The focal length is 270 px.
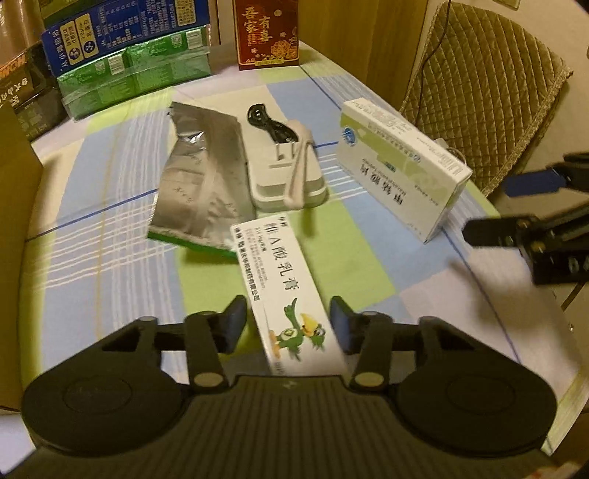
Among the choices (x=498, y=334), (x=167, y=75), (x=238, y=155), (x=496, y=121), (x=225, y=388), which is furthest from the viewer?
(x=496, y=121)

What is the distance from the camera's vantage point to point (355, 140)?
22.6 cm

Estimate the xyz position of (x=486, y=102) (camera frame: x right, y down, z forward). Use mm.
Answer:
(481, -322, 488)

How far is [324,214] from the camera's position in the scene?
0.746ft

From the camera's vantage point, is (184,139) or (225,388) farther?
(184,139)

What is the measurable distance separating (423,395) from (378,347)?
0.024 m

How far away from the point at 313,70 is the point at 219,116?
23.1 cm

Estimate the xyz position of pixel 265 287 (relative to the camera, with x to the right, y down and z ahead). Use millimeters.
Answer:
(-13, 27, 138)

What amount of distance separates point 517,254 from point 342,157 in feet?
0.678

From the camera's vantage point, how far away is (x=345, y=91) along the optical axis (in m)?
0.358

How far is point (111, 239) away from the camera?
0.689ft

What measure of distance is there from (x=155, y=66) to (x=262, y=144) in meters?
0.256

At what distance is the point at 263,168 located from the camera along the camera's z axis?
0.733 ft

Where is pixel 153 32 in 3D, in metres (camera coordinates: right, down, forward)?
(-0.209, -0.307, 0.295)

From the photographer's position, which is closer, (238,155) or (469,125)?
(238,155)

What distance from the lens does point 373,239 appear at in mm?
215

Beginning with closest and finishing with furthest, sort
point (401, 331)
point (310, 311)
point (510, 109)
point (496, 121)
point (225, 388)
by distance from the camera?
1. point (225, 388)
2. point (401, 331)
3. point (310, 311)
4. point (510, 109)
5. point (496, 121)

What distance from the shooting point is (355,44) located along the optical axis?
640 millimetres

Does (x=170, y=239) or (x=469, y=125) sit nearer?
(x=170, y=239)

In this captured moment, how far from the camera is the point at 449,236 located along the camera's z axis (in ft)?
0.711

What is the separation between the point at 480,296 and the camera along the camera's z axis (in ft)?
0.602

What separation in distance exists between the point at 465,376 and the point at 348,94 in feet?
1.264

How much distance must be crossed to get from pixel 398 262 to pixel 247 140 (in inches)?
7.81
